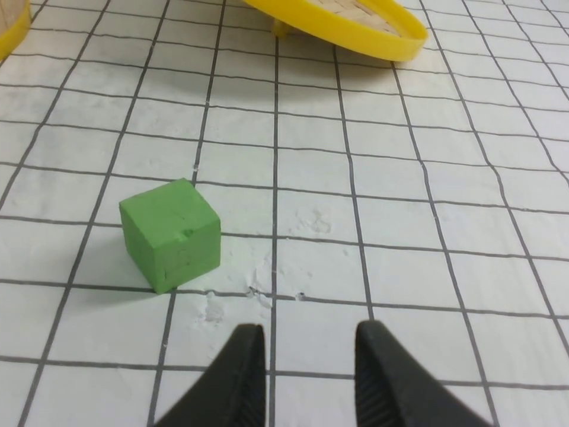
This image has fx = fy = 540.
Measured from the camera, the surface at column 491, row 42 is 49.1 centimeters away.
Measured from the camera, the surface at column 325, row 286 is 26.7 centimeters away.
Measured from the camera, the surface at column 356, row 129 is 36.9 centimeters away.
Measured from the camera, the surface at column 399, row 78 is 42.7 centimeters away.
